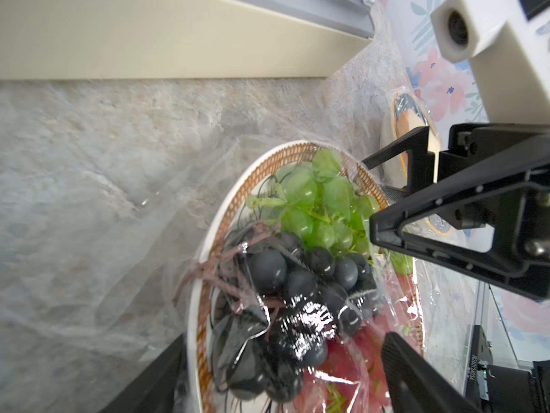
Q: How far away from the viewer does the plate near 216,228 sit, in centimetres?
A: 9.6 centimetres.
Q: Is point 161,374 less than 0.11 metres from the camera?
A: Yes.
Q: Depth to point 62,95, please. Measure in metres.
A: 0.110 metres.
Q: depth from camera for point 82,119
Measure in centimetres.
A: 11.2 centimetres.
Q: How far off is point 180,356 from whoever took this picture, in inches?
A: 3.2 inches.
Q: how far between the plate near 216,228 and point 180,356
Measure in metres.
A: 0.043 metres.
